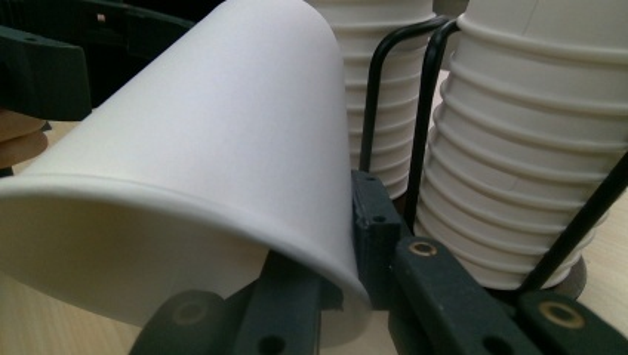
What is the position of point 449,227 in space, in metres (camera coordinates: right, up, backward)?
(0.069, -0.025, -0.163)

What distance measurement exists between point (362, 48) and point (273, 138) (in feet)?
0.41

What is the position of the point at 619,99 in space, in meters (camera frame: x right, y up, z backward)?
(0.102, 0.026, -0.107)

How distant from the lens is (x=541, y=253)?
0.474 feet

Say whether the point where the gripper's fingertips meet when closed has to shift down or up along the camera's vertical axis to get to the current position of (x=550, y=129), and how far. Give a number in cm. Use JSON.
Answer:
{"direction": "up", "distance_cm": 2.4}

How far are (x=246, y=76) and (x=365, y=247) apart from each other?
46 mm

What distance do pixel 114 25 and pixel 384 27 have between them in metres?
0.13

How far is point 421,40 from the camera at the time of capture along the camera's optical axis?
0.18 m

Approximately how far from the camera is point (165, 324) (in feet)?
0.16

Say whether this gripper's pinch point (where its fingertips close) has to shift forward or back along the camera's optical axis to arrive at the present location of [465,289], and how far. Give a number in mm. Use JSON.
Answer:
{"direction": "back", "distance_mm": 59}

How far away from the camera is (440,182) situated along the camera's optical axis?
162 mm

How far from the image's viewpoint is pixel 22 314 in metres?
0.17

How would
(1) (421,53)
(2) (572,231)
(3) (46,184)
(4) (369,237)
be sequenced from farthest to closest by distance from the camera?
1. (1) (421,53)
2. (2) (572,231)
3. (4) (369,237)
4. (3) (46,184)

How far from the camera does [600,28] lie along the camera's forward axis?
100 mm

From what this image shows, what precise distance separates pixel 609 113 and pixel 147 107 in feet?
0.46

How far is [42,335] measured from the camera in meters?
0.16

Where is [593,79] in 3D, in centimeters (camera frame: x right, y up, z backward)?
(9.3, 3.2, -10.6)

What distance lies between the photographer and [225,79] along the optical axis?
0.07 meters

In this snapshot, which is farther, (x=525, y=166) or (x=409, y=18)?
(x=409, y=18)

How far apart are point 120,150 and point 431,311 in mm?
56

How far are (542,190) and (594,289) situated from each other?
0.333 feet

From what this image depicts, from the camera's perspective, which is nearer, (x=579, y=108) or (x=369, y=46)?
(x=579, y=108)

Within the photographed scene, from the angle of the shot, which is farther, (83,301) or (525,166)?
(525,166)

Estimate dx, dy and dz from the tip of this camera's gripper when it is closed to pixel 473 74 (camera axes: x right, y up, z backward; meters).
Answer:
(0.058, 0.049, -0.021)

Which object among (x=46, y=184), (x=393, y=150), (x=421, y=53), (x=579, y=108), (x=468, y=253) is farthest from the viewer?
(x=393, y=150)

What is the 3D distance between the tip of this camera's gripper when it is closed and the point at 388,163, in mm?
106

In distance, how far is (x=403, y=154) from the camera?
213mm
